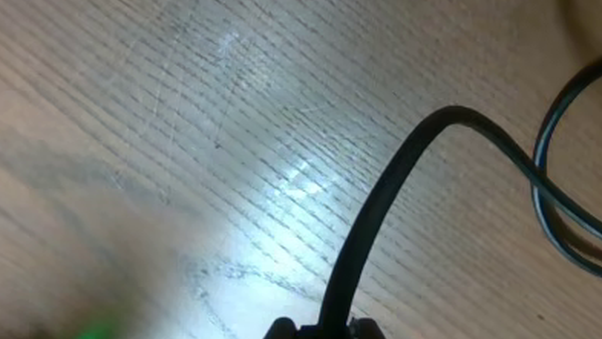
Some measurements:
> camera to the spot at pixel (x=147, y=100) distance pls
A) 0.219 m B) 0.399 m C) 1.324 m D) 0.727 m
A)
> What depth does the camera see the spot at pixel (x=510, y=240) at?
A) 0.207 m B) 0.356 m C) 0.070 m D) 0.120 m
A)
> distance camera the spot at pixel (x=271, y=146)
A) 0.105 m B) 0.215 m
B)
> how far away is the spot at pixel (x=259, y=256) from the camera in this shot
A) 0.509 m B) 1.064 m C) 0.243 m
C)
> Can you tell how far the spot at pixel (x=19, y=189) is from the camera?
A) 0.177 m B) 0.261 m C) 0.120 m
B)
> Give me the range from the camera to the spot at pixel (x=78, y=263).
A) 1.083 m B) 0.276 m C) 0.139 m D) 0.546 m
B)
